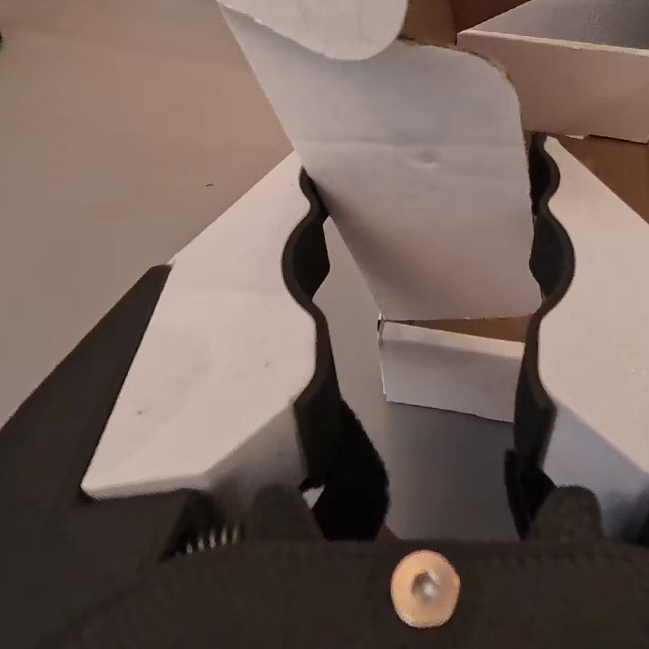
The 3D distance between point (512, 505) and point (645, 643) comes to 5.7 in.
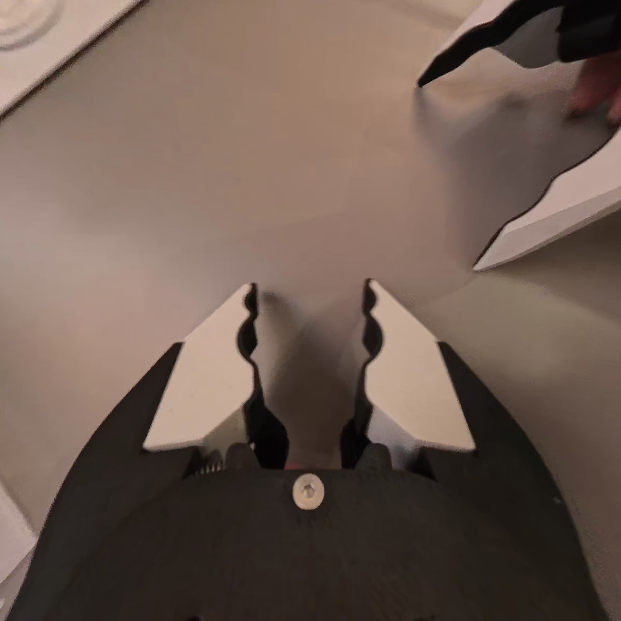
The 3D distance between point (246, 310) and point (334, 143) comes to 5.5 in.
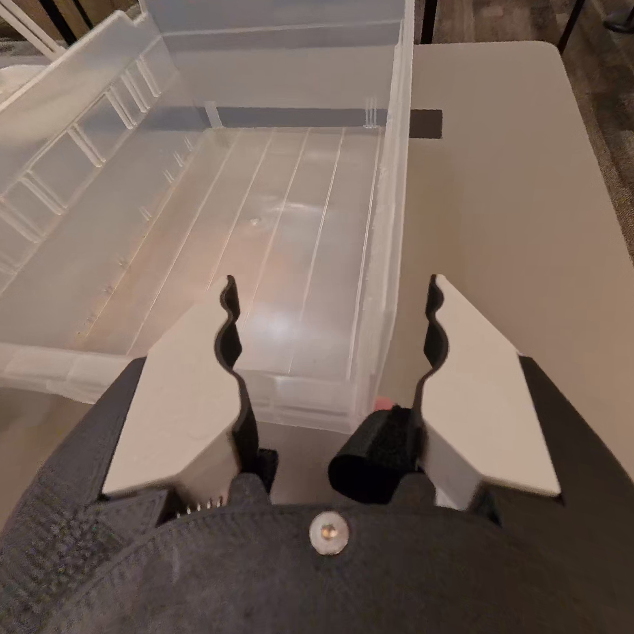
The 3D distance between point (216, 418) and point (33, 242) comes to 7.7 in.
